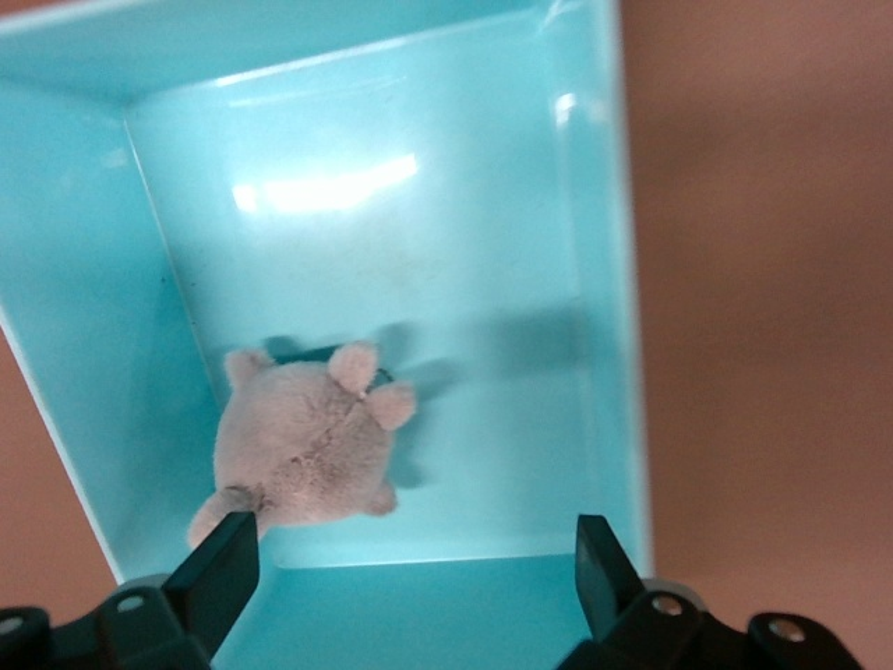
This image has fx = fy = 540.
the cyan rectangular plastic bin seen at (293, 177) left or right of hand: left
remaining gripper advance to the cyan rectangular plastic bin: 0.13 meters
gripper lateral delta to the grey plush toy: left by 0.06 meters
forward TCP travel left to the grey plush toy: 0.09 meters
